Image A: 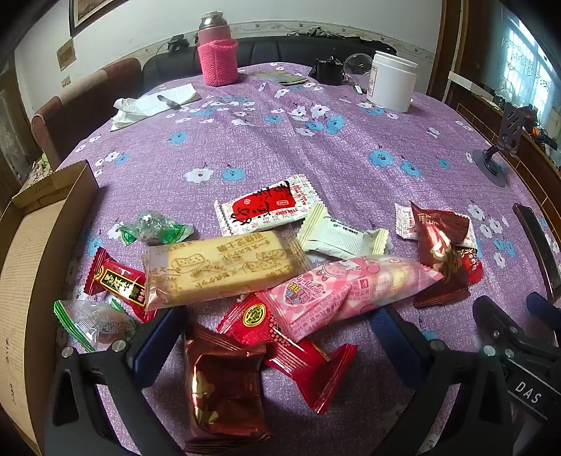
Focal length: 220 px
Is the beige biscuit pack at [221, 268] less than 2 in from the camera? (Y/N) N.
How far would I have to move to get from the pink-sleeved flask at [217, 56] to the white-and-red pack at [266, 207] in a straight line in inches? 15.6 in.
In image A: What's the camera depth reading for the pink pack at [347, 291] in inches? 3.5 in.
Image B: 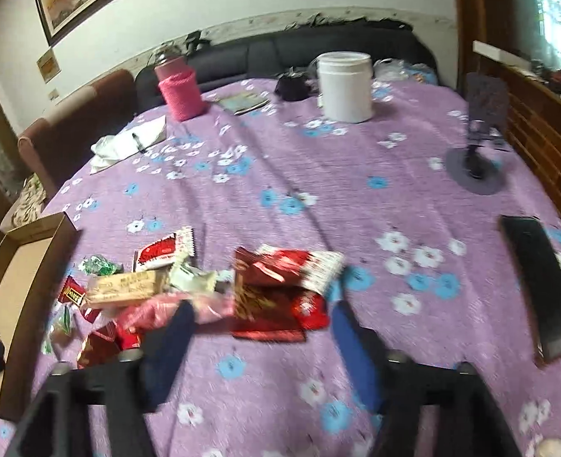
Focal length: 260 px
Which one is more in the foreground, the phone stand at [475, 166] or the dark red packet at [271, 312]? The dark red packet.
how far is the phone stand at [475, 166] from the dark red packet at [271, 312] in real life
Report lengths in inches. 11.8 in.
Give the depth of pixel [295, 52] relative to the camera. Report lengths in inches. 45.0 in.
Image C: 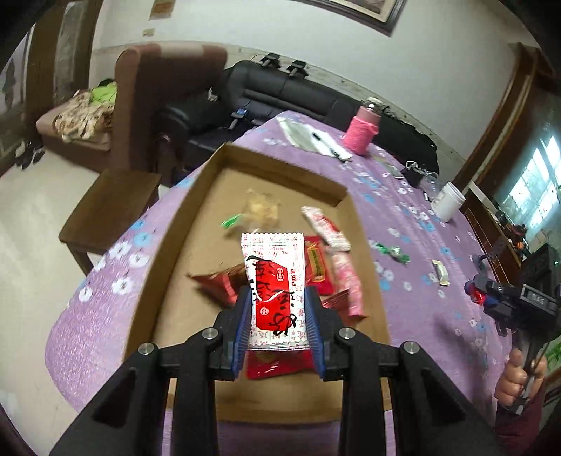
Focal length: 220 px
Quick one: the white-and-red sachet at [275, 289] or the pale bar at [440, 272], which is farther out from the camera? The pale bar.
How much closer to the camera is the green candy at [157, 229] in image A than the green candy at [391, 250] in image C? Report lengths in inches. 7.3 in.
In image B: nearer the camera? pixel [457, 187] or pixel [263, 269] Pixel [263, 269].
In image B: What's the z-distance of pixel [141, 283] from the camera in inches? 8.1 in.
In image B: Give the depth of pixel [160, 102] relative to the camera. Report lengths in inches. 53.4 in.
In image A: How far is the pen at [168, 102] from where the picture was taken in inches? 12.5 in.
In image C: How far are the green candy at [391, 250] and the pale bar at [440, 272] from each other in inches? 5.3 in.
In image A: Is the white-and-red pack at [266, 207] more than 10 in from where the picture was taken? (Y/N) N.
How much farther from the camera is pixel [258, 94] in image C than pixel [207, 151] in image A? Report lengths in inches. 43.1 in.
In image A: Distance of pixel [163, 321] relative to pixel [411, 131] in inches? 14.1 in.
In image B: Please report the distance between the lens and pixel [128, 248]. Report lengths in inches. 10.1 in.
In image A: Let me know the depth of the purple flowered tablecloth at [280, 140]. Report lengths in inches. 8.2 in.
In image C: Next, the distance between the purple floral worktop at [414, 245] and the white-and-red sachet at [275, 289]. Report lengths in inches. 14.2 in.
